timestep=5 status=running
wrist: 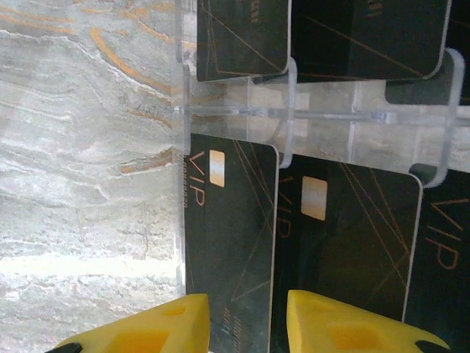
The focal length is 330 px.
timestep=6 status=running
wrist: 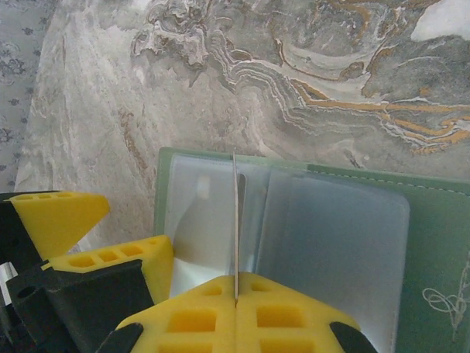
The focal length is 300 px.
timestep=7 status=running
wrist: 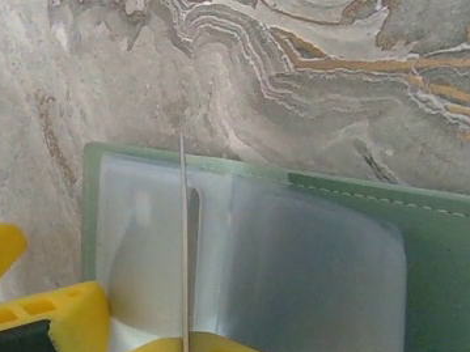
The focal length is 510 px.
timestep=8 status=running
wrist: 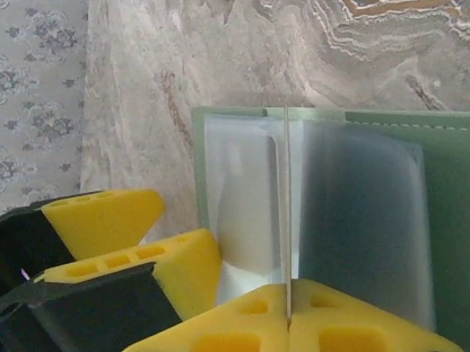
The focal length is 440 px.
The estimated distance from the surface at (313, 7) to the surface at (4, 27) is 0.53 m.
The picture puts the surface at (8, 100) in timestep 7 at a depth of 0.30 m.
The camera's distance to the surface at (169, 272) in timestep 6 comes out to 0.16 m.
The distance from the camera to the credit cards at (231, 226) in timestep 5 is 0.10 m.
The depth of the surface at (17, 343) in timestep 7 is 0.14 m.
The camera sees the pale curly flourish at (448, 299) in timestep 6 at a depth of 0.09 m.
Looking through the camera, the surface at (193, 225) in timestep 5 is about 0.12 m away.
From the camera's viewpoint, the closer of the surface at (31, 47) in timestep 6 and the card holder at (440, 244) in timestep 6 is the card holder at (440, 244) in timestep 6.
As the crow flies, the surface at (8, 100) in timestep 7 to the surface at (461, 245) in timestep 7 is 0.27 m.
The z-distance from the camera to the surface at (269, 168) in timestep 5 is 0.09 m.
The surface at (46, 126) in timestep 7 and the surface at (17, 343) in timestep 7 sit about 0.14 m from each other.
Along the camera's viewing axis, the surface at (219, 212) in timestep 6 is 0.15 m out.
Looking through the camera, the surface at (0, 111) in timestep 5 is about 0.12 m away.
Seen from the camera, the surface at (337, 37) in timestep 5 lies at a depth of 0.08 m.
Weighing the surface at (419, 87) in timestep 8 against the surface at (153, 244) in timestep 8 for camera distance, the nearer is the surface at (419, 87) in timestep 8.
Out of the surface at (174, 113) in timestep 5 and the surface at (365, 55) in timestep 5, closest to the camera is the surface at (365, 55) in timestep 5.
